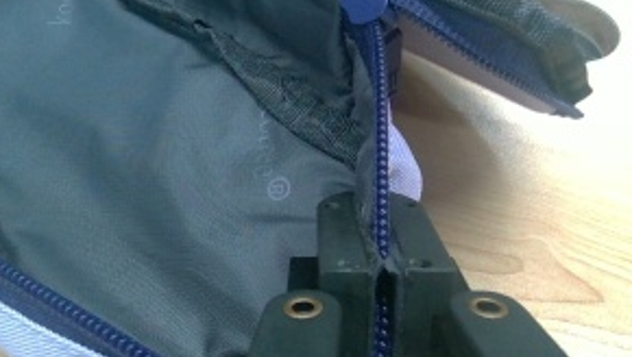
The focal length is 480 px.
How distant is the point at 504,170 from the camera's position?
0.18 m

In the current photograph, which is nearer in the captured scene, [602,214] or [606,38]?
[602,214]

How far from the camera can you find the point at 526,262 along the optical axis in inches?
6.12

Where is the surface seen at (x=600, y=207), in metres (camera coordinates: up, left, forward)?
(-0.011, -0.102, 0.166)

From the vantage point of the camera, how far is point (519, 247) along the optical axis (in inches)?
6.25

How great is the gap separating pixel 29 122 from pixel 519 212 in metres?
0.17

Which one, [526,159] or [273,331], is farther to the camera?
[526,159]

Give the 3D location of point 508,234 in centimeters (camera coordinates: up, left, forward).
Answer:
(-1.9, -6.7, 16.2)

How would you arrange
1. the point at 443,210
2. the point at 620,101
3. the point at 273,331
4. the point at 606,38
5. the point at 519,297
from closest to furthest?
the point at 273,331
the point at 519,297
the point at 443,210
the point at 620,101
the point at 606,38

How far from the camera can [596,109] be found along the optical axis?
0.633ft

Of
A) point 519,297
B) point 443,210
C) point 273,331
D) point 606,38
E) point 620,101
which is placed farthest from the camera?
point 606,38

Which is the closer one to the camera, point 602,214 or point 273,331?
point 273,331

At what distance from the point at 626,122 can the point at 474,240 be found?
0.09 metres

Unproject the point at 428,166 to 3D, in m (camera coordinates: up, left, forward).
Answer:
(0.004, -0.043, 0.180)

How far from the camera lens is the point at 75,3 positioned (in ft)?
0.63

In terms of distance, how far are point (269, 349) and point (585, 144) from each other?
168 millimetres

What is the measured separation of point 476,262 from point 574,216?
4.1 cm

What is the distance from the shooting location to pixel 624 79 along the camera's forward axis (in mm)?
202

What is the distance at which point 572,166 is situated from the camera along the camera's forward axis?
6.96 inches

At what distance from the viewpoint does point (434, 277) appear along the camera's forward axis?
0.07 metres

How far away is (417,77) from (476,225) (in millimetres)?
75

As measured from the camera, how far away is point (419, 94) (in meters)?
0.20
